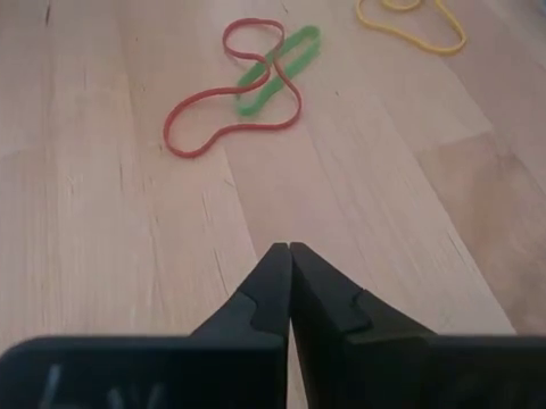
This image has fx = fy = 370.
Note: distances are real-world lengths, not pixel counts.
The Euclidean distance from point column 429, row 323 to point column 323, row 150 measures 10 cm.
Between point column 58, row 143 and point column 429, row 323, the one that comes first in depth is point column 429, row 323.
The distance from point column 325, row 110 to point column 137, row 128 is 11 cm.
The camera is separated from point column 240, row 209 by 19 cm.
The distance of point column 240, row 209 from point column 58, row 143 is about 12 cm.
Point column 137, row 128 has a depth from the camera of 22 cm.
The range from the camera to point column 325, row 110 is 22 cm.
